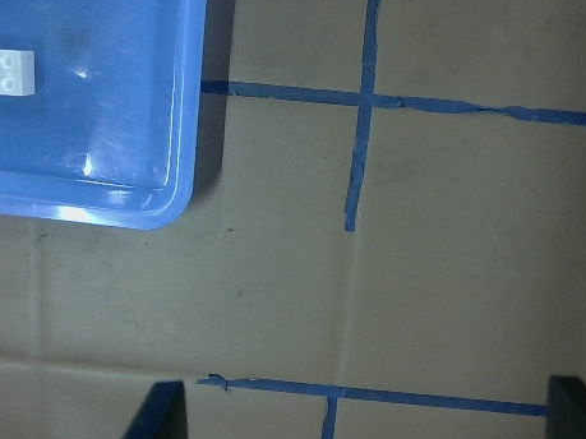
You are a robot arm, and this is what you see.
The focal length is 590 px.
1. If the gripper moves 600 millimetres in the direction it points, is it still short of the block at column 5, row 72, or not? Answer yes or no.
no
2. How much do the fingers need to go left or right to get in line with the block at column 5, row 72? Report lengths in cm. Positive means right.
-23.4
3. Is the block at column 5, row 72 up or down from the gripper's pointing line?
up
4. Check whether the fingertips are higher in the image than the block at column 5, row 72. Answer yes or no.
no
